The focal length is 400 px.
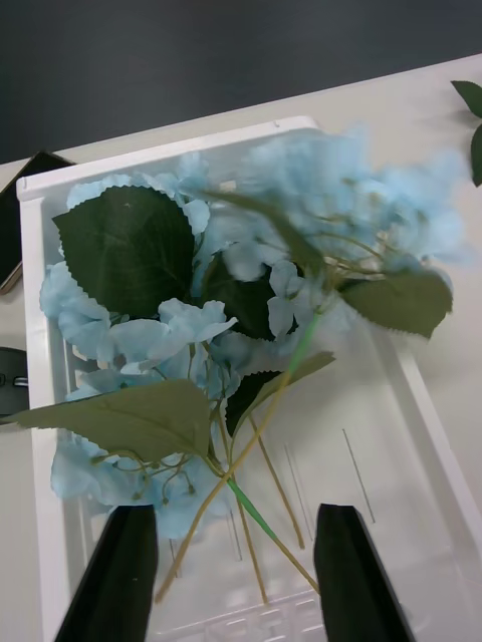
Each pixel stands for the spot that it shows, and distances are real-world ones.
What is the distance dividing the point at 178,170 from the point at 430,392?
0.287 m

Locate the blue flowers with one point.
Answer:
[250, 301]

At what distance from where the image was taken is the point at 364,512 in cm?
31.1

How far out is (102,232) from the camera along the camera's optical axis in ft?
0.698

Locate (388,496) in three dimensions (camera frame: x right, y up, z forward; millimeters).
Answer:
(119, -140, 313)

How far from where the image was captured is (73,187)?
0.933 ft

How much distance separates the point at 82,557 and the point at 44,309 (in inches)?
6.23

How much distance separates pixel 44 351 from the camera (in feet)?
0.852

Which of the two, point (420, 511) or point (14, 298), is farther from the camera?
point (14, 298)

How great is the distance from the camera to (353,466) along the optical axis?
0.322 m

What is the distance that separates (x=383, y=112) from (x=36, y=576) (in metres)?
0.588

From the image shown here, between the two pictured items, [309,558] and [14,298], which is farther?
[14,298]

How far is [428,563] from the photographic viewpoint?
0.302 meters

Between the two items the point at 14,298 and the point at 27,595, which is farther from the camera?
the point at 14,298

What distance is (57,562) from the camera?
219 mm

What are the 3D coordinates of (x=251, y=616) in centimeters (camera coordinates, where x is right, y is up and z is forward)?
(0.9, -21.3, 28.0)

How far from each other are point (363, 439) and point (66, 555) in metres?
0.231

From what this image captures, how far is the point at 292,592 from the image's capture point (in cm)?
28.8
